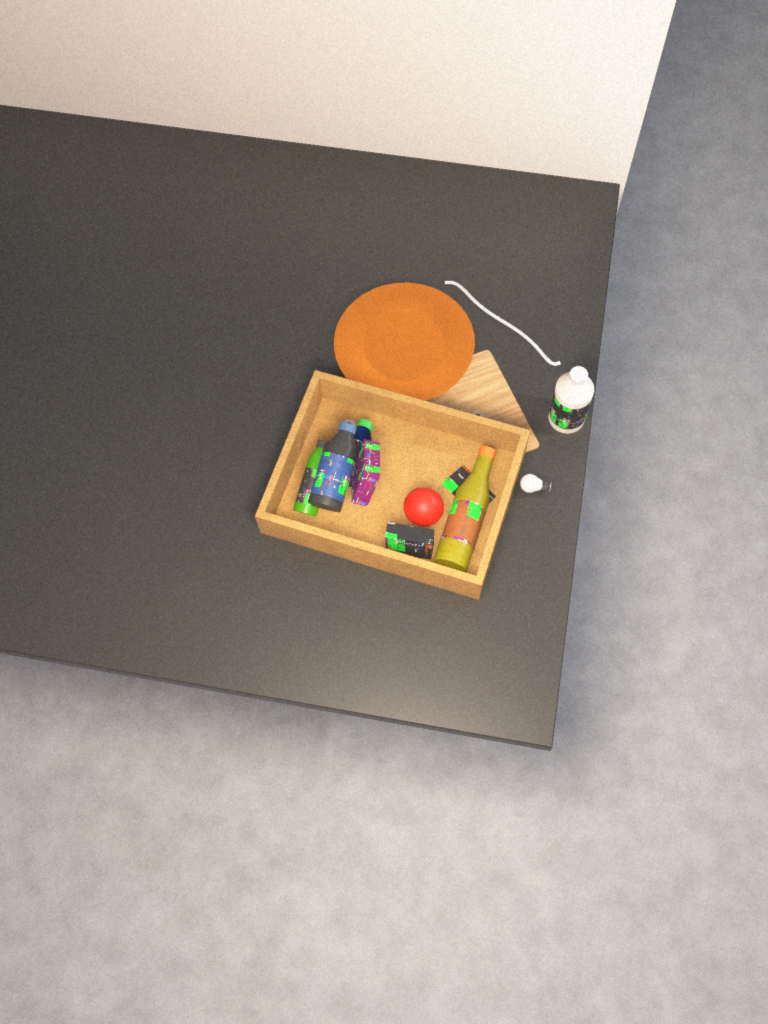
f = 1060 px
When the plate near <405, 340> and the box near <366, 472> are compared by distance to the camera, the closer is the box.
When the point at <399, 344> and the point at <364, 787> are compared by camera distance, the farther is the point at <364, 787>.
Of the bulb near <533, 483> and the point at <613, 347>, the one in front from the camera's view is the bulb near <533, 483>.
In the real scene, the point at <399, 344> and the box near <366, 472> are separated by 0.37 meters, point to point.
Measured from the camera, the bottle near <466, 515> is 1.79 meters away.
